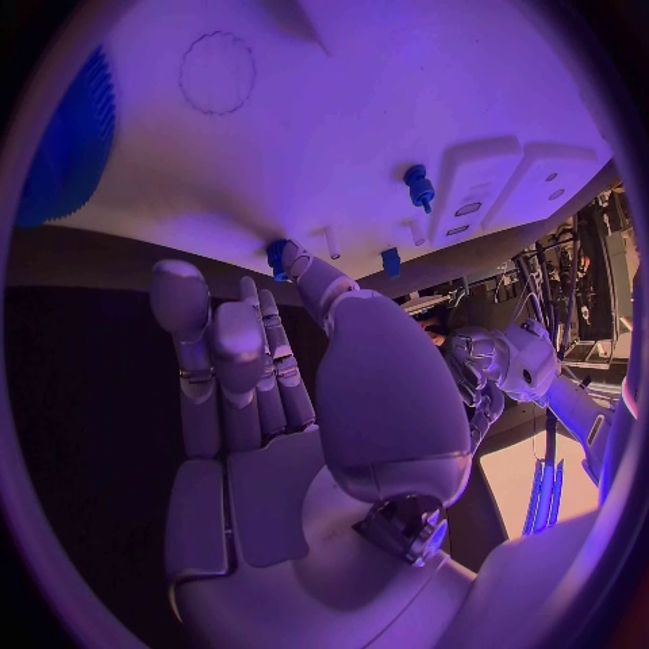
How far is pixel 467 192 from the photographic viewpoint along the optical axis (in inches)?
3.45

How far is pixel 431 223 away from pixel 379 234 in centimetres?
5.2

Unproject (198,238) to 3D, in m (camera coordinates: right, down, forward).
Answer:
(-0.074, -0.042, 0.092)

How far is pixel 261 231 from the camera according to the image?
4.24 inches

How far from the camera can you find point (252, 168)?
2.51 inches

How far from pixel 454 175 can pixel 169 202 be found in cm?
15.0

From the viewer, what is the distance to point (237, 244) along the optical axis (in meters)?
0.111

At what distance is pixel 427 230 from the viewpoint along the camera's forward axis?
0.504ft

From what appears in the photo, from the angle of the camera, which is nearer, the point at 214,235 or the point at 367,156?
the point at 367,156

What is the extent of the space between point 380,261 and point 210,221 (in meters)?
0.190

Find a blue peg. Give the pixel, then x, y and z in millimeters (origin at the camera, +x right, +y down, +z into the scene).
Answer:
[418,185], at (54, -61, 80)

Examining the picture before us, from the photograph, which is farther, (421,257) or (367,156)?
(421,257)

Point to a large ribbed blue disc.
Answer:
(68,137)

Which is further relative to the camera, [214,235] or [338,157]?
[214,235]

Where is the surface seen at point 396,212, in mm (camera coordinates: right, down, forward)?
(58, -67, 120)

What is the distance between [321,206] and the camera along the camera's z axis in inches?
3.95

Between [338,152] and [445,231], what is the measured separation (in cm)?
13.6

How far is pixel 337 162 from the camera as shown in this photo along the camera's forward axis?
0.073 meters

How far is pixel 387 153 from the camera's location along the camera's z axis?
7.0 centimetres
